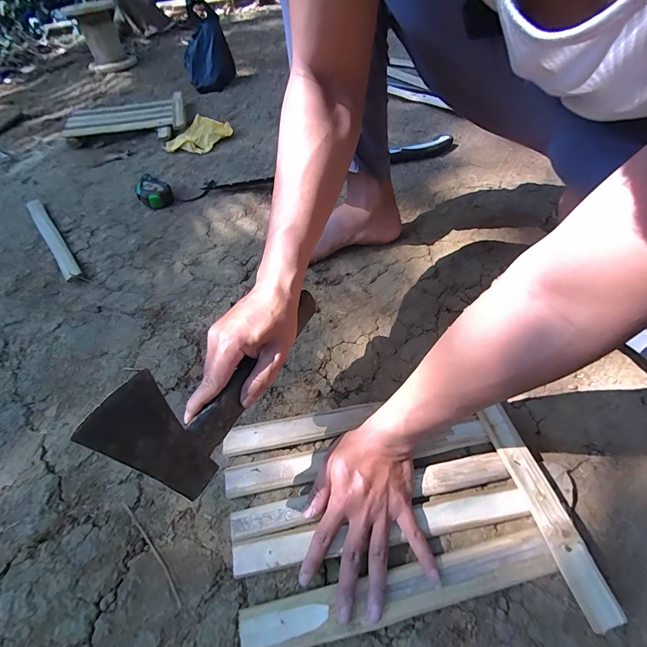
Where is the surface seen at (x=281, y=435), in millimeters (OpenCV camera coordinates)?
(-55, 146, 441)

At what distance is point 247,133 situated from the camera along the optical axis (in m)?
0.991

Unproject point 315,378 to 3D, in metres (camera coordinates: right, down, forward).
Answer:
(-0.012, 0.081, 0.494)

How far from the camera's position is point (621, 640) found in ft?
1.036

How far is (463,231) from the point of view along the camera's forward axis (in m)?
0.635

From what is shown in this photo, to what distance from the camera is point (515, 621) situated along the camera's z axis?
0.328m

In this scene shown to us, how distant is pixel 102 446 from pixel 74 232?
0.681 metres

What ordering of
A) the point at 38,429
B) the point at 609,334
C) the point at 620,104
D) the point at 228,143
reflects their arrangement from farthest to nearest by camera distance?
the point at 228,143 → the point at 38,429 → the point at 620,104 → the point at 609,334

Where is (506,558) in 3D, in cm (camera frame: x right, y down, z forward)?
(18.7, 24.0, 34.5)

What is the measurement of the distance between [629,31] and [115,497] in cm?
61.2

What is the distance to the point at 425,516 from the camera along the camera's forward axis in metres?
0.370

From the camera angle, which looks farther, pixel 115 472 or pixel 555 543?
pixel 115 472

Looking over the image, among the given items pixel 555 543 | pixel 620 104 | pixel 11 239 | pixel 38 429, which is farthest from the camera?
pixel 11 239

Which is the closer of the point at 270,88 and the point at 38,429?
the point at 38,429

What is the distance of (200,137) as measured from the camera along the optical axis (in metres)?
0.948

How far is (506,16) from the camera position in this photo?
0.221 m

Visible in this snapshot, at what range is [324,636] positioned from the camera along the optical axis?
0.319m

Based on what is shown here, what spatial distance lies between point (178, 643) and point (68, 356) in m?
0.438

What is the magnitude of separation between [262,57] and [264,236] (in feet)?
4.118

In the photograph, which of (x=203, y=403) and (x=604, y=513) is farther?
(x=604, y=513)

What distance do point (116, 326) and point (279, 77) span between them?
47.29 inches

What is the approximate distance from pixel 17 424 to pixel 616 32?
0.748 m

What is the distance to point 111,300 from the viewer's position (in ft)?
2.018
